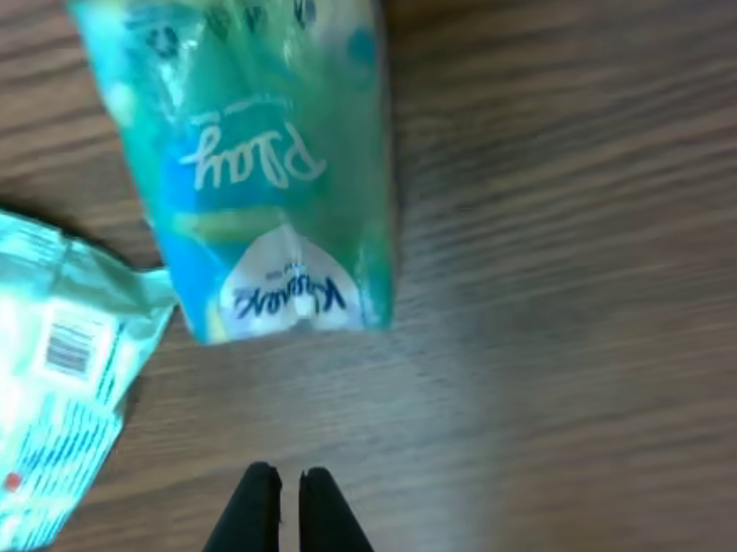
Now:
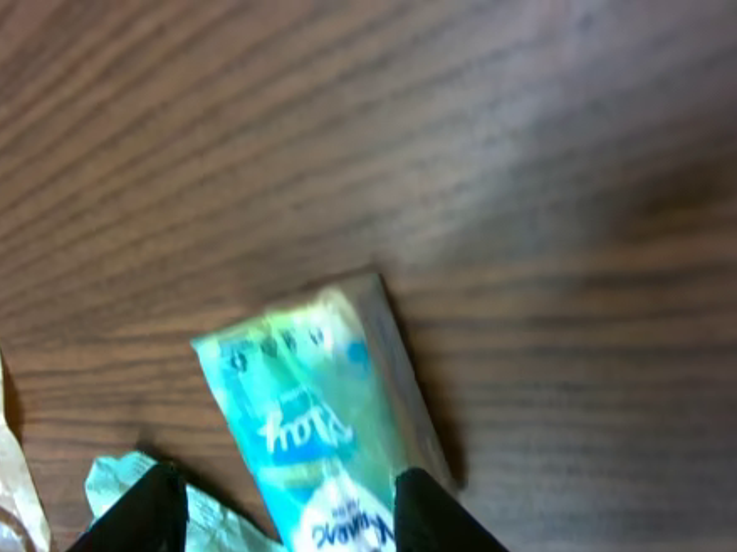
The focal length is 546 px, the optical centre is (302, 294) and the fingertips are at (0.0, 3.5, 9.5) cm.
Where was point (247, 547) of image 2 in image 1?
[108, 280]
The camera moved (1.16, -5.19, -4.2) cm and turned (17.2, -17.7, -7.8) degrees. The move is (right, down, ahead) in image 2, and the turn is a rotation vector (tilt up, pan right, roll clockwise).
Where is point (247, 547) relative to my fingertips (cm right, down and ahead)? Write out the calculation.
Match in image 1: (108, 280)
Lens distortion: small
Corrected for the turn = (108, 280) rotated by (-17.2, 17.7, 7.8) degrees = (274, 430)
Shift in y = 430 - 547 = -117 px
Pixels from centre = 430 - 294 = 136 px
Depth = (focal length * move down - pixels from centre * move ahead) / shift = (546 * (-5.19) - 136 * (-4.2)) / (-117) = (-2833.74 - (-571.2)) / (-117) = -2262.54 / (-117) = 19.3 cm
Right of the camera = (x - centre x) * depth / focal length = (247 - 302) * 19.3 / 546 = -1.9 cm
Down from the camera = (y - centre y) * depth / focal length = (547 - 294) * 19.3 / 546 = 8.9 cm
Offset = (right, down, depth) - fingertips = (-1.9, 8.9, 19.3) - (0.0, 3.5, 9.5) = (-1.9, 5.4, 9.8) cm
Is that point where the fingertips would close? no
